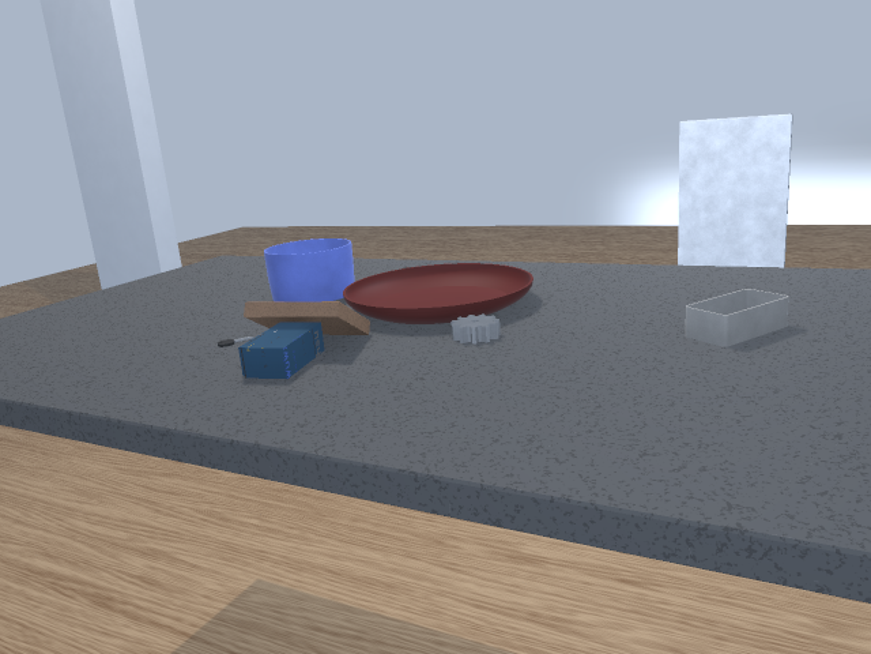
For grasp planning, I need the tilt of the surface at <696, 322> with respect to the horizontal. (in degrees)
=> 90°.
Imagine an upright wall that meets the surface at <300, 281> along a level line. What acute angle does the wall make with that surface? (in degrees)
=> 3°.
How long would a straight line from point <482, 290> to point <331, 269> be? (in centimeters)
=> 20.4 cm.
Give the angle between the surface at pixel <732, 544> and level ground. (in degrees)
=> 90°.
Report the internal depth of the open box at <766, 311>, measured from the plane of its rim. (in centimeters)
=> 2.9 cm.
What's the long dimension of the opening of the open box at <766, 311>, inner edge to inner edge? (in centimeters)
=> 9.3 cm.
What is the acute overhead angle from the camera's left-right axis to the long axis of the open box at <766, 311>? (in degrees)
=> 31°.
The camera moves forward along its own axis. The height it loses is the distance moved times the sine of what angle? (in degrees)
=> 16°.
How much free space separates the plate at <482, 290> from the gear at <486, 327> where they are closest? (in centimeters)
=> 1.0 cm.
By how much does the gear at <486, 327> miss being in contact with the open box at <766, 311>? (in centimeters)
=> 18.7 cm.
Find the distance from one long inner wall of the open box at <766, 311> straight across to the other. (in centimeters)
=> 4.7 cm.
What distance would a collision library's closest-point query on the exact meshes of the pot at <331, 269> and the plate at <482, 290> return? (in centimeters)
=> 3.3 cm.
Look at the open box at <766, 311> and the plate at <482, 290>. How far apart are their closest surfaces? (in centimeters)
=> 19.7 cm.
